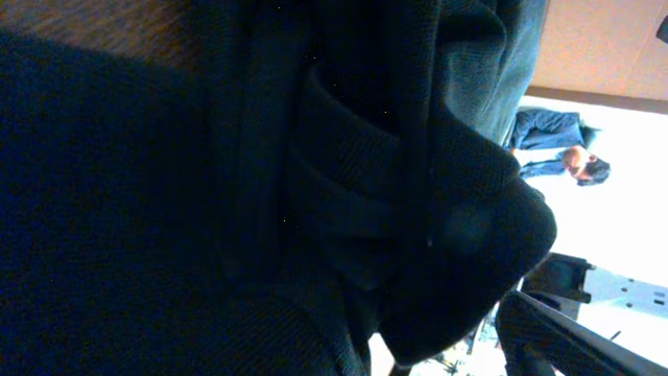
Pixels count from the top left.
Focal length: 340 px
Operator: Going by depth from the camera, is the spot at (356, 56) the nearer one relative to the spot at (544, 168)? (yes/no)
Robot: yes
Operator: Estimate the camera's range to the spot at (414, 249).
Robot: 3.4 inches
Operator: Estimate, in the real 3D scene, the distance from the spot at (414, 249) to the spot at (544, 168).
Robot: 108.8 inches
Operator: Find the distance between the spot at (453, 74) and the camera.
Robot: 3.5 inches
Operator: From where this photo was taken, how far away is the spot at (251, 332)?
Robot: 2.9 inches
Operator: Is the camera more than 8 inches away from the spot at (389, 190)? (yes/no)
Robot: no
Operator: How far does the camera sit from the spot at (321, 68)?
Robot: 3.1 inches
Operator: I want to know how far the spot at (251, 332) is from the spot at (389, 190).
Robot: 1.8 inches
